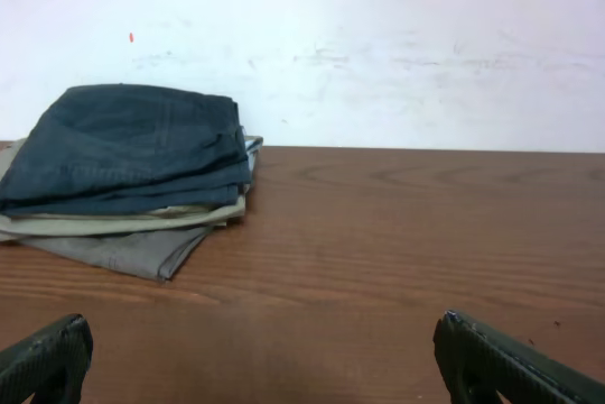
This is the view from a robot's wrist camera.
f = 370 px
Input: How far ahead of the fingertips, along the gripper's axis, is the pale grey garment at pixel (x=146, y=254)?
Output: ~21.2 cm
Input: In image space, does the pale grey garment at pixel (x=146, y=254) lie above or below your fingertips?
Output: above
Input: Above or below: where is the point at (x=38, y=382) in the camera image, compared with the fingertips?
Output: below
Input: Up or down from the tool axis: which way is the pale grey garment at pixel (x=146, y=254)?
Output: down
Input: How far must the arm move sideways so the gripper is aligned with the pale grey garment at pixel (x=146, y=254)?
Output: left 11.0 cm
